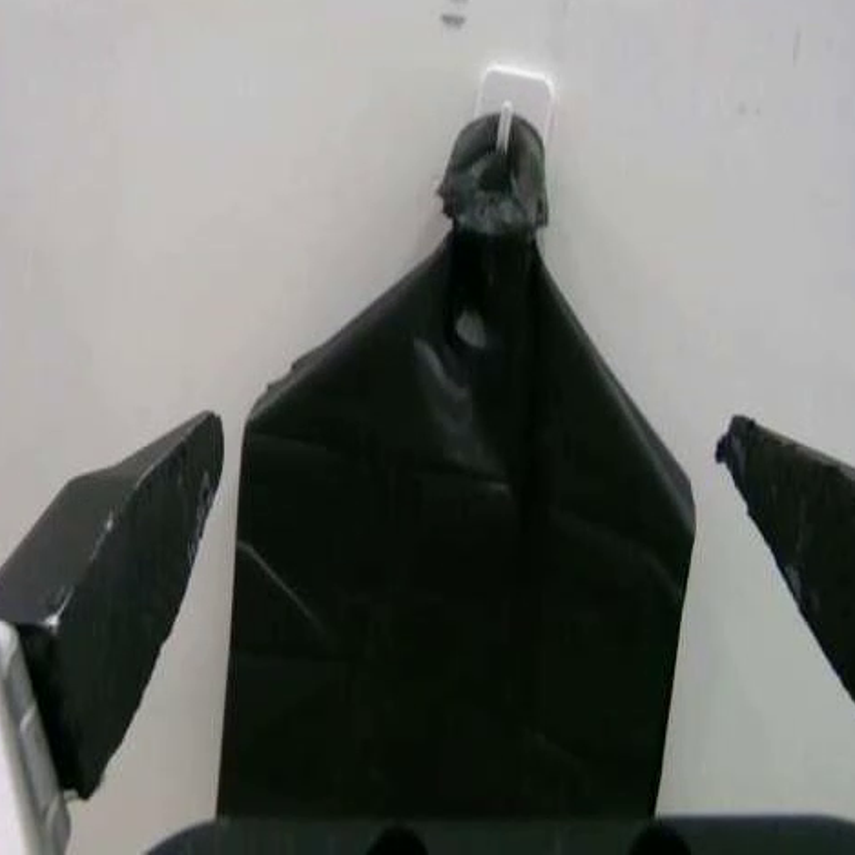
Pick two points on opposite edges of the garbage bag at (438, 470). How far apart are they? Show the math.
Real span ≈ 28.7 cm
Opposite edges: (243, 457), (689, 488)
Span in pixels = √((689 - 243)² + (488 - 457)²) = 447 px
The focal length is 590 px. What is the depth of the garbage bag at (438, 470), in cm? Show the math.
Depth = focal length · real span / span in pixels = 590 · 28.7 / 447 = 37.9 cm
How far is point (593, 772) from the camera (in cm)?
37.1
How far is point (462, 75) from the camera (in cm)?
40.1
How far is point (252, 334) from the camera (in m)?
0.45
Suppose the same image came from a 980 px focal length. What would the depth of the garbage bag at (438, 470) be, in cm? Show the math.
Depth = focal length · real span / span in pixels = 980 · 28.7 / 447 = 62.9 cm
